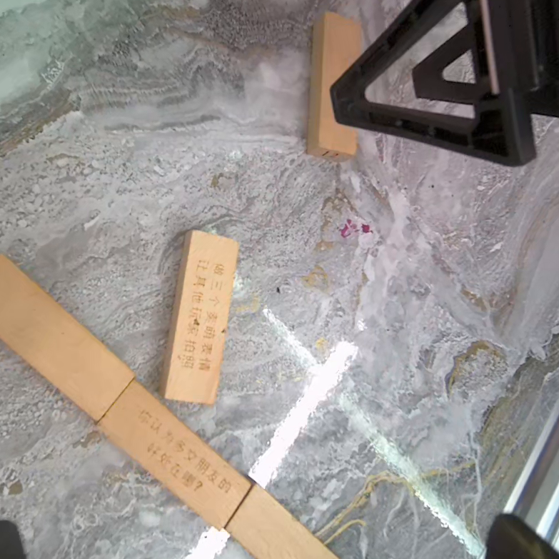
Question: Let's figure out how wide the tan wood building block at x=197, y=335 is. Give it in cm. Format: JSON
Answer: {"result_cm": 2.6}

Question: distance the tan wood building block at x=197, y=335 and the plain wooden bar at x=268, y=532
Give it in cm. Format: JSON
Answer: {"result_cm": 9.5}

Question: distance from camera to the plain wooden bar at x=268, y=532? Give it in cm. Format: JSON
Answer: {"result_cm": 23.0}

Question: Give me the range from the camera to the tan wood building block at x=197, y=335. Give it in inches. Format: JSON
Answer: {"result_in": 8.9}

